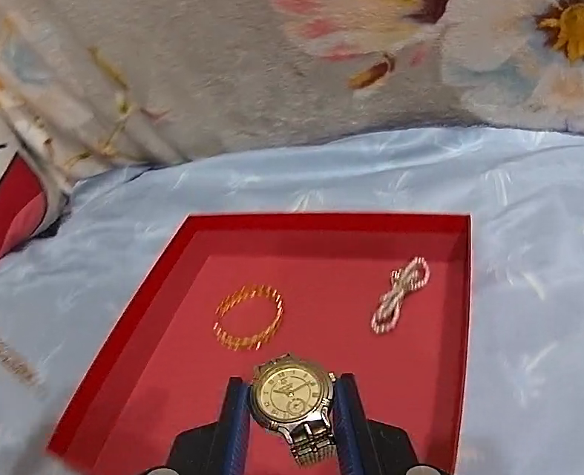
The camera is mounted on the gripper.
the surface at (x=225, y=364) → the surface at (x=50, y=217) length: 45.7 centimetres
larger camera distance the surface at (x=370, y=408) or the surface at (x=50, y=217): the surface at (x=50, y=217)
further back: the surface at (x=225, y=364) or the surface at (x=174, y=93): the surface at (x=174, y=93)
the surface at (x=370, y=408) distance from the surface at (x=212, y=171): 33.1 centimetres
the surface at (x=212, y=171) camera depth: 51.1 centimetres
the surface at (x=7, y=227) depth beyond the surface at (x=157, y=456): 27.8 centimetres
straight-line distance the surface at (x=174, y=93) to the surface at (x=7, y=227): 30.8 centimetres
